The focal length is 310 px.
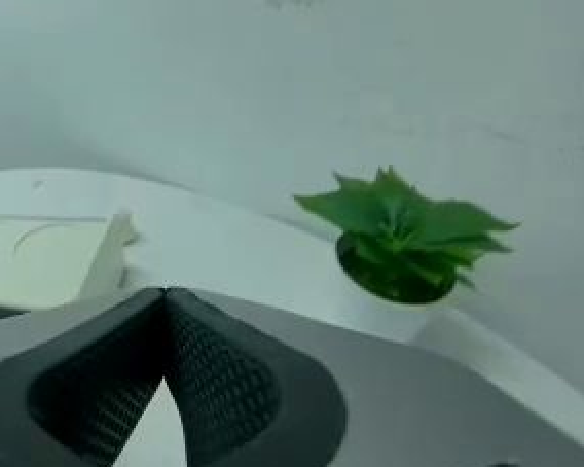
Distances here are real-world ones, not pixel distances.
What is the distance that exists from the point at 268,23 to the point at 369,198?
0.836 feet

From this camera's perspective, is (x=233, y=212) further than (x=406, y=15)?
Yes

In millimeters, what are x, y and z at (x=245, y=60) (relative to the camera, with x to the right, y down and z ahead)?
(-51, -235, 389)

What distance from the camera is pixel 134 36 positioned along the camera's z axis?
0.41 meters

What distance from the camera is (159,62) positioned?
0.43m

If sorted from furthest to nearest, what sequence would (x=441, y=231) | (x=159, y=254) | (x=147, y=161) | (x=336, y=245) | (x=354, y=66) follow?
1. (x=147, y=161)
2. (x=159, y=254)
3. (x=354, y=66)
4. (x=336, y=245)
5. (x=441, y=231)

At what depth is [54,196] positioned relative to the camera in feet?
1.53

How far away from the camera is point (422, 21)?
306mm

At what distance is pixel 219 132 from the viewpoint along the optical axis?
0.46 m

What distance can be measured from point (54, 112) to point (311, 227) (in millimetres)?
698

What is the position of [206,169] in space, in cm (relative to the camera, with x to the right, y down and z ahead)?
(-14.0, -10.5, 50.9)

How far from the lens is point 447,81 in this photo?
13.17 inches

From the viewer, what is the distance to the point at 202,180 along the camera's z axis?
1.716 feet

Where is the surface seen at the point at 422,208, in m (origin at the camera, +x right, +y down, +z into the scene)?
(0.116, -0.018, 0.294)

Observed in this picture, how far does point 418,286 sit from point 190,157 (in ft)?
1.31

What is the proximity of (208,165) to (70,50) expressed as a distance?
430 millimetres

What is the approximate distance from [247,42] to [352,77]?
148 millimetres

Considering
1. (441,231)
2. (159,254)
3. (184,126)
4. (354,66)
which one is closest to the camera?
(441,231)

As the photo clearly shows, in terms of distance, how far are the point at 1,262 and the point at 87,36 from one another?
19.59 inches

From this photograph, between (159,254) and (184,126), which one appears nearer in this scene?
(159,254)

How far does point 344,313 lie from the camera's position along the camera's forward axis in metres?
0.31

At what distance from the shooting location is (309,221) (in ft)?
1.60

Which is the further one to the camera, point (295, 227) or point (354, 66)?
point (295, 227)
